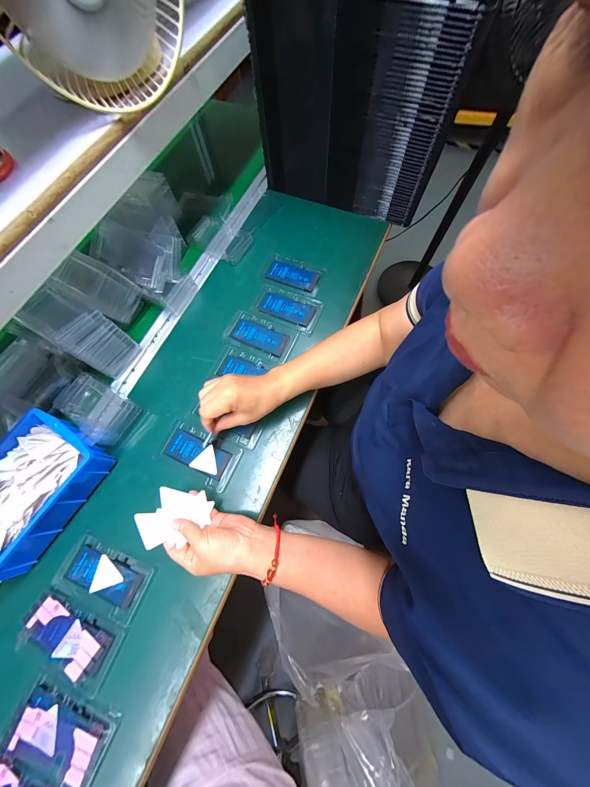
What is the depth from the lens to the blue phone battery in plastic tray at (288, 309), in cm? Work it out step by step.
Opposite edges: (262, 295), (317, 319)
Physical size across the view: about 11.4 cm
Size in the image = sqrt((317 - 262)^2 + (319 - 295)^2) = 60 px
Focal length: about 260 px
Depth = focal length * physical size / size in the image = 260 * 11.4 / 60 = 49.4 cm
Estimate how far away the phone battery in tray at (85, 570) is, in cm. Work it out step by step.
Opposite edges: (63, 561), (141, 600)
Physical size across the view: about 12.0 cm
Size in the image = sqrt((141 - 63)^2 + (600 - 561)^2) = 87 px
Depth = focal length * physical size / size in the image = 260 * 12.0 / 87 = 35.9 cm
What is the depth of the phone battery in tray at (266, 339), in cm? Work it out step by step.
Opposite edges: (232, 321), (290, 347)
Physical size across the view: about 11.4 cm
Size in the image = sqrt((290 - 232)^2 + (347 - 321)^2) = 64 px
Depth = focal length * physical size / size in the image = 260 * 11.4 / 64 = 46.3 cm
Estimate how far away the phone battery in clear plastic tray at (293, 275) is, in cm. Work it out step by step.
Opposite edges: (268, 266), (317, 283)
Physical size across the view: about 10.4 cm
Size in the image = sqrt((317 - 268)^2 + (283 - 266)^2) = 52 px
Depth = focal length * physical size / size in the image = 260 * 10.4 / 52 = 52.0 cm
